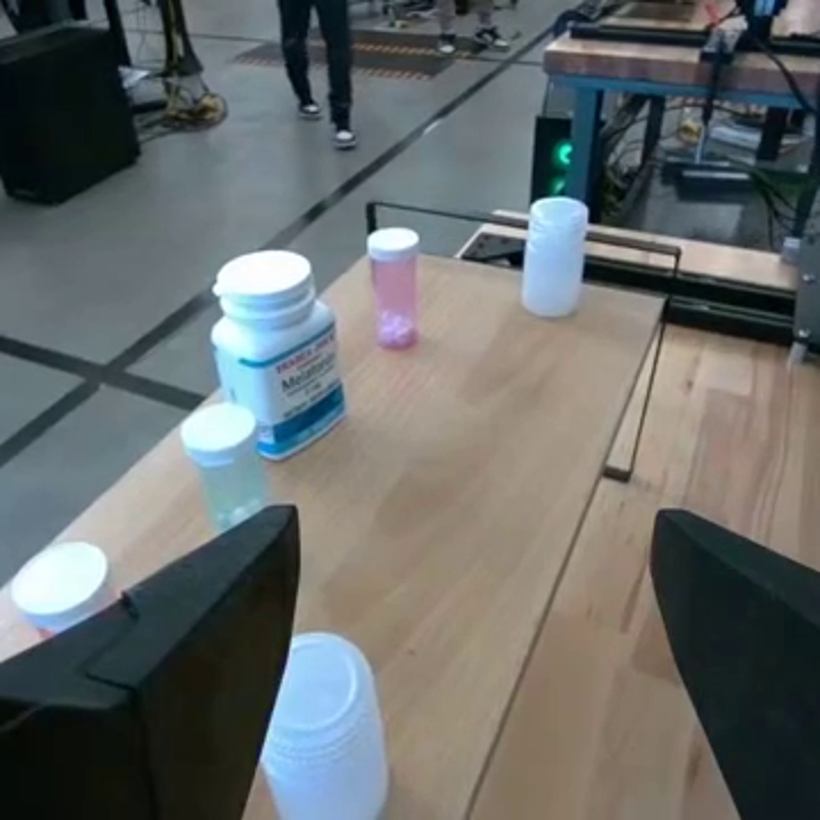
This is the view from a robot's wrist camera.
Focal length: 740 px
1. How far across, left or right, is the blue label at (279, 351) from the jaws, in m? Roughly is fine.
Approximately 0.07 m left.
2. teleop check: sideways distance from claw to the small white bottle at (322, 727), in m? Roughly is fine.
That's 0.03 m left.
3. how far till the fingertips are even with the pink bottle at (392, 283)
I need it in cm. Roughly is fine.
Roughly 29 cm ahead of the tips.
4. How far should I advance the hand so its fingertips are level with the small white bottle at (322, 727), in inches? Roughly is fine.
2 in forward.
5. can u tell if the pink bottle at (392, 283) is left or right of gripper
Left, no doubt.
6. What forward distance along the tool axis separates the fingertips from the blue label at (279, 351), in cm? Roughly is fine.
20 cm more.
